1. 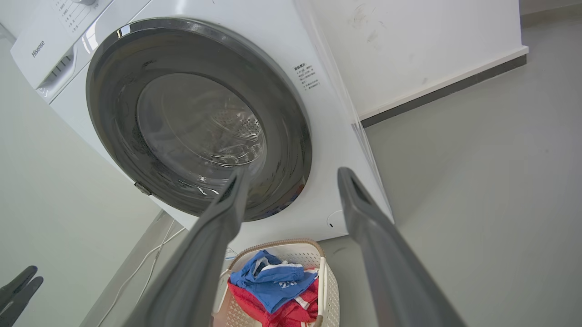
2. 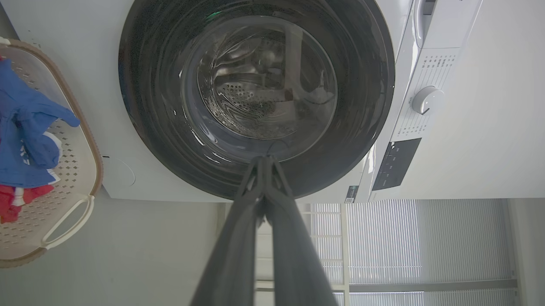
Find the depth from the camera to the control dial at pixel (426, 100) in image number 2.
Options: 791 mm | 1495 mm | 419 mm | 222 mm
419 mm
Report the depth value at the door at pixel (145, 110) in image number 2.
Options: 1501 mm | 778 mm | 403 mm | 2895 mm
403 mm
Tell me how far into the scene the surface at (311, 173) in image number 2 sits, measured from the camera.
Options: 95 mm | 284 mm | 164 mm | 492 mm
492 mm
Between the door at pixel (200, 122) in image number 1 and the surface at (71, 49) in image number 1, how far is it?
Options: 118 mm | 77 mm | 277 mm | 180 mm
277 mm
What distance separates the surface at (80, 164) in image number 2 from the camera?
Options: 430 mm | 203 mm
430 mm
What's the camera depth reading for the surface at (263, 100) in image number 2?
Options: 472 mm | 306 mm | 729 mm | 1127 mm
472 mm
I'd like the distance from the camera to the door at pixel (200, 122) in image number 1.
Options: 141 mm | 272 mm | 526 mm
526 mm
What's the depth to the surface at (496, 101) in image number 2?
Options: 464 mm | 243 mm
464 mm
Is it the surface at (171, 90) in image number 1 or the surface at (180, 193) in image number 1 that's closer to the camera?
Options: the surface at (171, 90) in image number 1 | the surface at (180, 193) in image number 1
the surface at (171, 90) in image number 1
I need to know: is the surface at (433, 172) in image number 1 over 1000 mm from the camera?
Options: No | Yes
No
